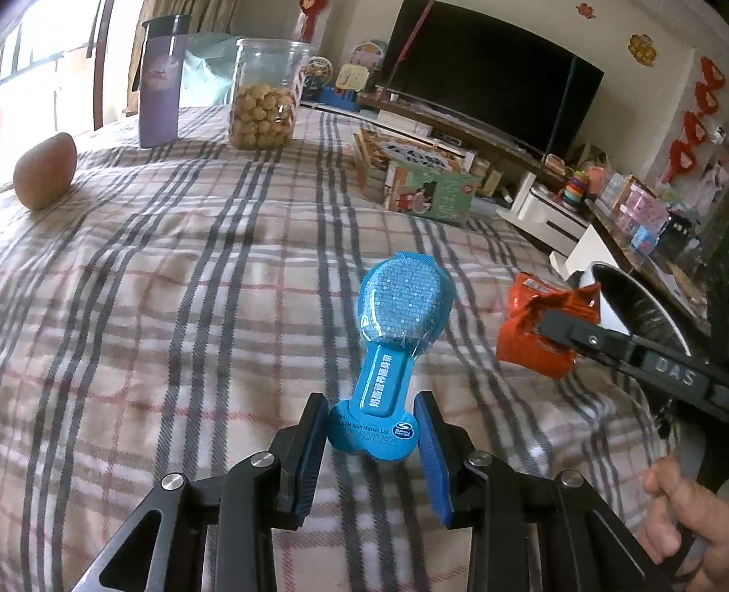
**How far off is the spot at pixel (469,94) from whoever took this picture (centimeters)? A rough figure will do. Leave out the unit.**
142

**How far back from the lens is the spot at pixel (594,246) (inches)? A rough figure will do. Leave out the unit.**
42

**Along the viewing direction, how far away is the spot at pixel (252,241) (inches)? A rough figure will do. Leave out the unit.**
8

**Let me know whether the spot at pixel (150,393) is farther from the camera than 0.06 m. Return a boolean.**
true

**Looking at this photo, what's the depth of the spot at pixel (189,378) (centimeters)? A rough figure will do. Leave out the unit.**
13

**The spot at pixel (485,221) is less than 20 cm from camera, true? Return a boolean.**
false

